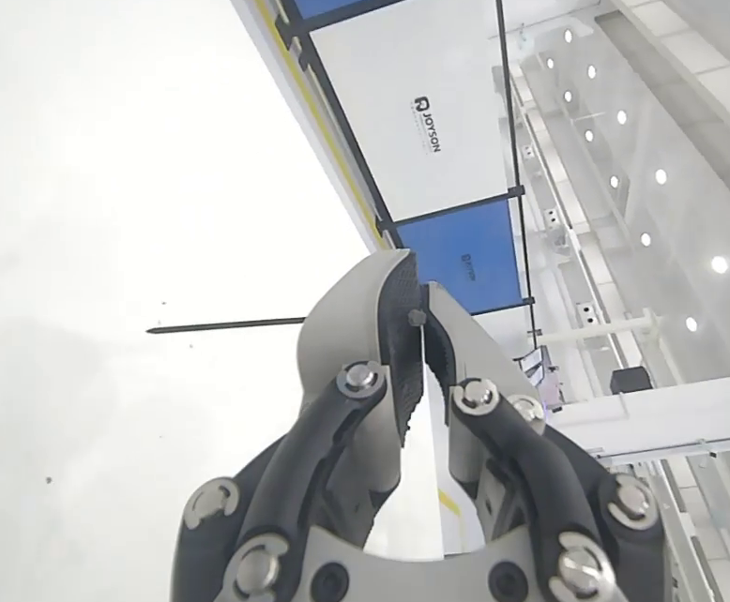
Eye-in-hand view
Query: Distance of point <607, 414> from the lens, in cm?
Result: 359.5 cm or so.
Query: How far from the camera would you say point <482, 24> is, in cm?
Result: I'd estimate 187.4 cm.
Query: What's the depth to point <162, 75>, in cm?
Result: Maybe 27.7 cm.
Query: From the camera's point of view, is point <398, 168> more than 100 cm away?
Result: Yes
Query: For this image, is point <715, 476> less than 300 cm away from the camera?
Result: No
